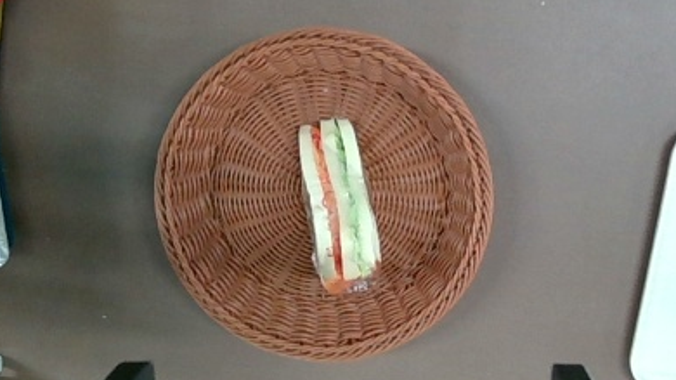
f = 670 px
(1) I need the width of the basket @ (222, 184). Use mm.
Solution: 293 millimeters wide.
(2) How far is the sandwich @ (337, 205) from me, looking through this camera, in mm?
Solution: 538 millimeters from the camera.
